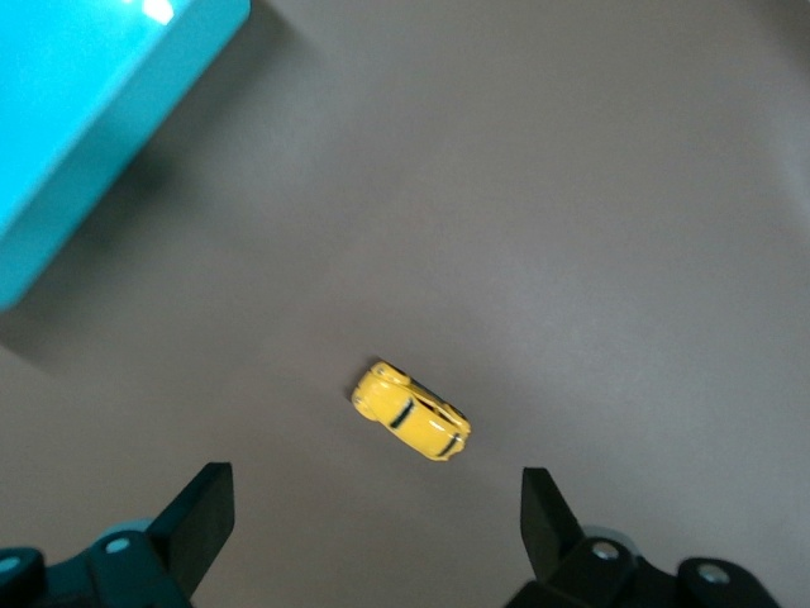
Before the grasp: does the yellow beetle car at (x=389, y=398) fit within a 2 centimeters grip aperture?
no

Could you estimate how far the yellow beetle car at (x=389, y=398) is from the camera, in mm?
401 millimeters

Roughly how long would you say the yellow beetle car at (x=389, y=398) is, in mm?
107 millimeters

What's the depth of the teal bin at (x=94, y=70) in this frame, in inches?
13.8 inches

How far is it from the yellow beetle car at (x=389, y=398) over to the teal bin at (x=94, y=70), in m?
0.327 meters

